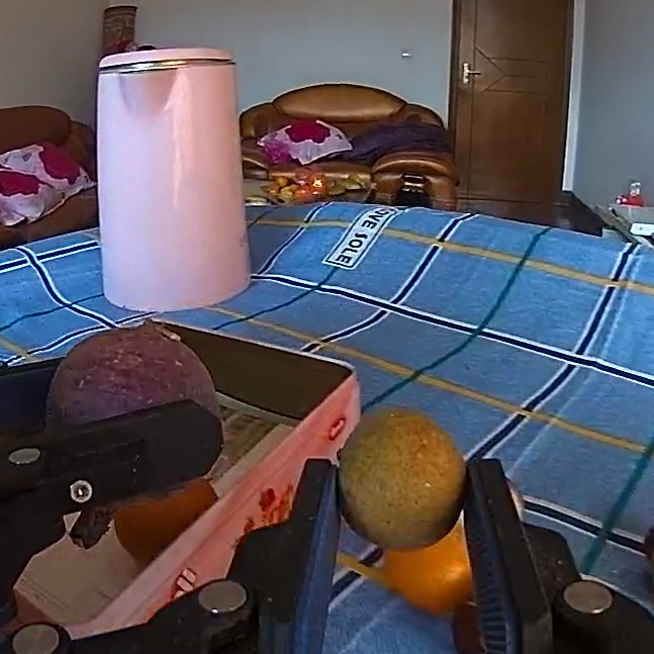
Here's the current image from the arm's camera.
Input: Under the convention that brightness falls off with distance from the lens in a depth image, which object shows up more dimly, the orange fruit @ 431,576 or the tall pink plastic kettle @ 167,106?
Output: The tall pink plastic kettle.
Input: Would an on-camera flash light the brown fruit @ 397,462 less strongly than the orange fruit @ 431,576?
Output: No.
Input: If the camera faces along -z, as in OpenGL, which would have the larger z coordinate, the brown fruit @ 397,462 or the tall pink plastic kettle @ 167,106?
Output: The brown fruit.
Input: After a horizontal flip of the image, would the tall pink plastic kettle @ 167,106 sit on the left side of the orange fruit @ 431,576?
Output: No.
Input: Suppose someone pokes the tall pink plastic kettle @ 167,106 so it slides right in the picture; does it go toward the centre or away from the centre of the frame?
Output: Toward the centre.
